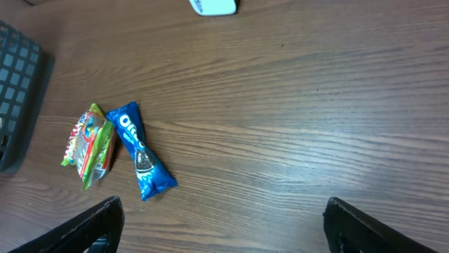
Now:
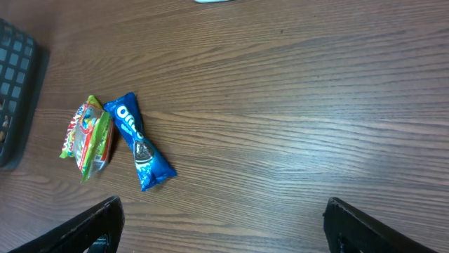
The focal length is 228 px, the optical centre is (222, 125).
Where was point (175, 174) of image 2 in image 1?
[176, 184]
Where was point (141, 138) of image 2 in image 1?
[143, 147]
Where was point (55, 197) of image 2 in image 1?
[55, 204]
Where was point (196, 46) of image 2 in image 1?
[199, 57]
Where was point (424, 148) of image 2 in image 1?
[422, 163]
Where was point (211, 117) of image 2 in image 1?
[212, 128]
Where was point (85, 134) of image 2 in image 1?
[87, 142]
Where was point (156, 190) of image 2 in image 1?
[157, 200]
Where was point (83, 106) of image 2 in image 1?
[86, 114]
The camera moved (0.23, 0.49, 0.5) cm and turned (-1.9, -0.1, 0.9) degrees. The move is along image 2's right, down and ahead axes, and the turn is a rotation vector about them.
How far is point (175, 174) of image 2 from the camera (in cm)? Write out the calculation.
In image 1: (176, 184)
Lens distortion: small
Without the rotation = (176, 184) rotated by (1.9, 0.1, -0.9) degrees = (178, 177)
Shift in x = 178 - 175 = 3 px, too small to triangulate
Depth by eye ~ 38.0 cm
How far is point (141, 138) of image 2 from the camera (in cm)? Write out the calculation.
In image 1: (143, 147)
Lens distortion: small
Without the rotation = (143, 147) rotated by (1.9, 0.1, -0.9) degrees = (144, 141)
Shift in x = 144 - 141 = 3 px, too small to triangulate
Depth by eye ~ 37.8 cm
